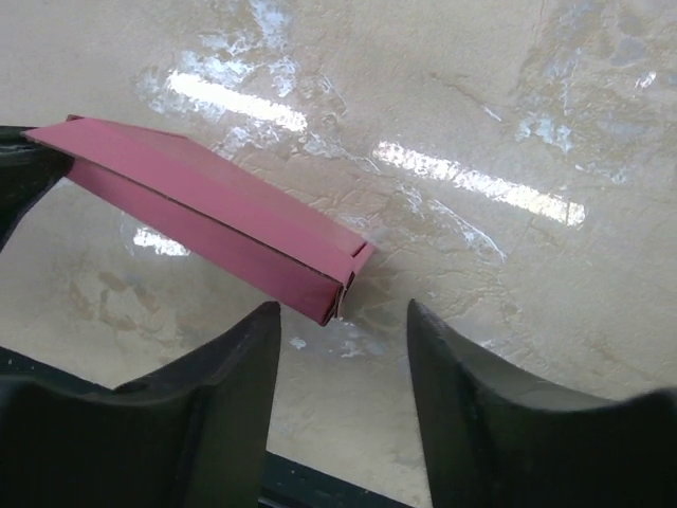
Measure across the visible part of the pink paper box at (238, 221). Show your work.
True span ≈ 12.6 cm
Opposite edges: (65, 121), (349, 285)
Apparent span = √((349 − 65)² + (285 − 121)²) = 328 px
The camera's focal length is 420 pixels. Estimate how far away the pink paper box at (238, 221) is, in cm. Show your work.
Distance from the camera = focal length × true span ÷ apparent span = 420 × 12.6 ÷ 328 = 16.1 cm
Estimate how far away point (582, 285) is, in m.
0.222
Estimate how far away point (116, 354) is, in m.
0.258
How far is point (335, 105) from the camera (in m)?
0.228
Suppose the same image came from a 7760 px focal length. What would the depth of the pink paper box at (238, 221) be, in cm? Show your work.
Distance from the camera = focal length × true span ÷ apparent span = 7760 × 12.6 ÷ 328 = 298.1 cm
